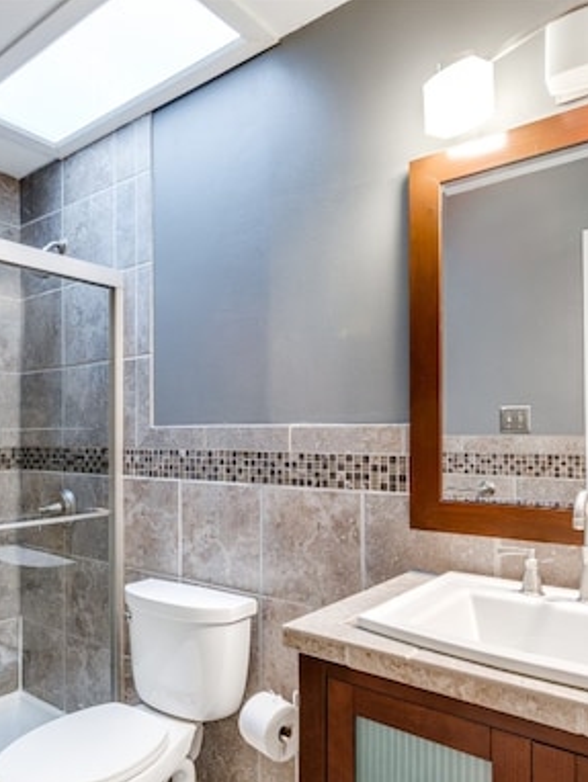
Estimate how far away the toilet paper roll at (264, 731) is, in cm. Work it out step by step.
Edges: (270, 690), (270, 761)
True span ≈ 17.4 cm
Span in pixels = 761 − 690 = 71 px
Focal length ≈ 590 px
Depth = focal length × true span ÷ span in pixels = 590 × 17.4 ÷ 71 = 144.6 cm
